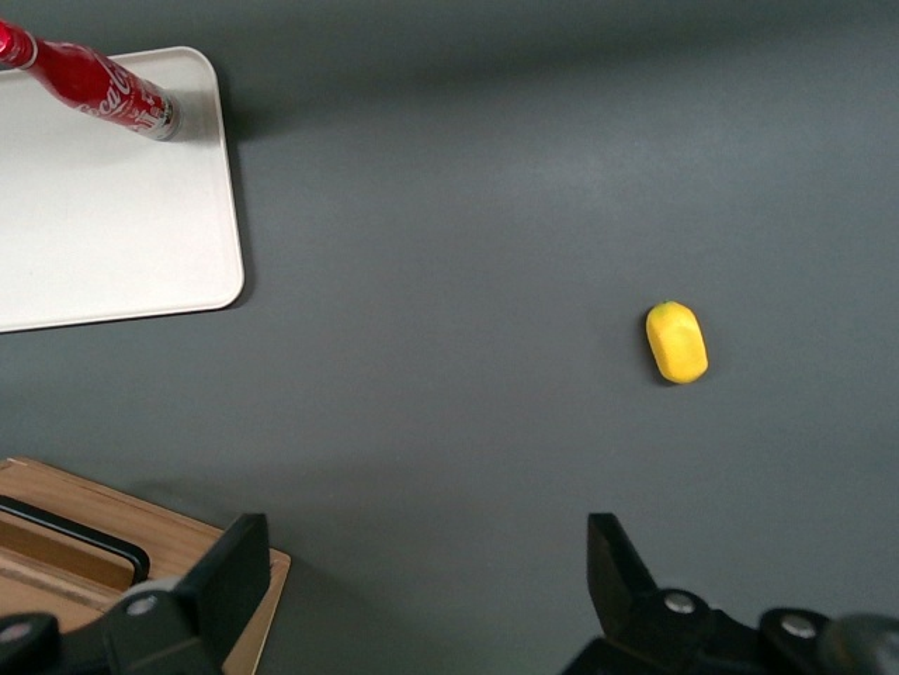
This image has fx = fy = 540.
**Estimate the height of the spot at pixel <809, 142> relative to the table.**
0 millimeters

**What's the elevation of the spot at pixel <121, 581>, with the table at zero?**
128 millimeters

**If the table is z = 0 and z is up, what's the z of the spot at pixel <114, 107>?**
89 millimeters

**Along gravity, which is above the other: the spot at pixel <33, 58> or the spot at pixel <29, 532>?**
the spot at pixel <33, 58>

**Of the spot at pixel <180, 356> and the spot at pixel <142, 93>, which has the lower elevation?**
the spot at pixel <180, 356>

